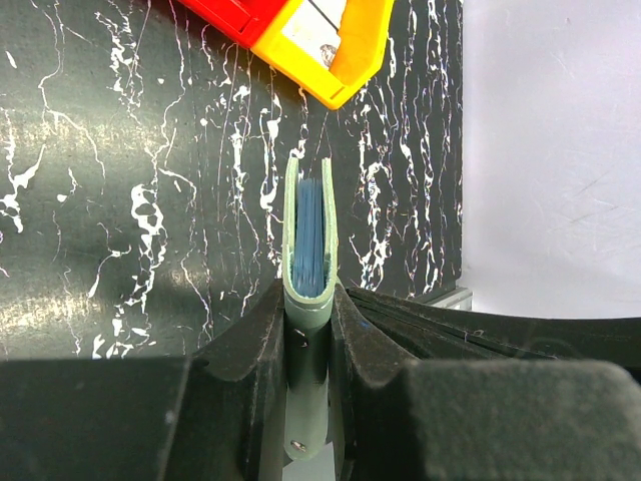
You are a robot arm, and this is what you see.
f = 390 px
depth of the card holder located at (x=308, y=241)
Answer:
119 millimetres.
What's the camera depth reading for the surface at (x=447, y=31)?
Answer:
634 millimetres.
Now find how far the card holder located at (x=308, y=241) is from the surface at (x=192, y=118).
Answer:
280 millimetres.
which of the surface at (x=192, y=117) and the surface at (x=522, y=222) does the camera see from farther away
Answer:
The surface at (x=522, y=222).
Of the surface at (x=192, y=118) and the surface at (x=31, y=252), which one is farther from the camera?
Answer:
The surface at (x=192, y=118).
